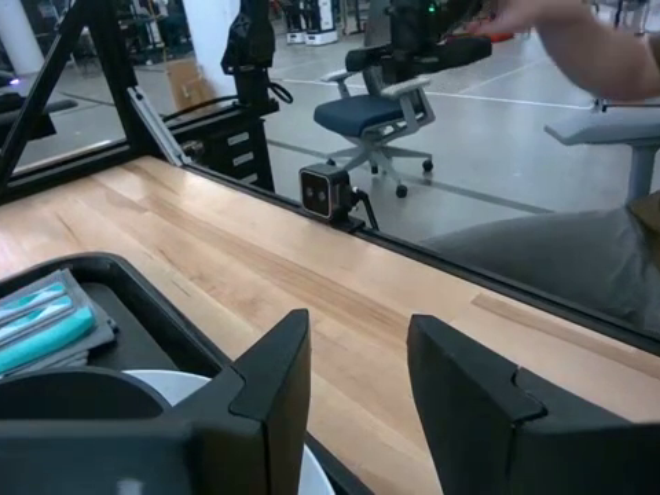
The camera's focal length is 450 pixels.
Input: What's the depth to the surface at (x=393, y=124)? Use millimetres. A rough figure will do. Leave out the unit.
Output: 2366
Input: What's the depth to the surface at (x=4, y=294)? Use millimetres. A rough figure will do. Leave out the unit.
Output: 372
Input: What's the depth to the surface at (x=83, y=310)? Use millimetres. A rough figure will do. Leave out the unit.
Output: 310
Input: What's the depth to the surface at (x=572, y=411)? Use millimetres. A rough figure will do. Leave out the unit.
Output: 60
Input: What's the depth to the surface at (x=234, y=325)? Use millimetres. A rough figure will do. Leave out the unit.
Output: 327
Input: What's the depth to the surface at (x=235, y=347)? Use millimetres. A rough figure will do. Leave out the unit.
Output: 306
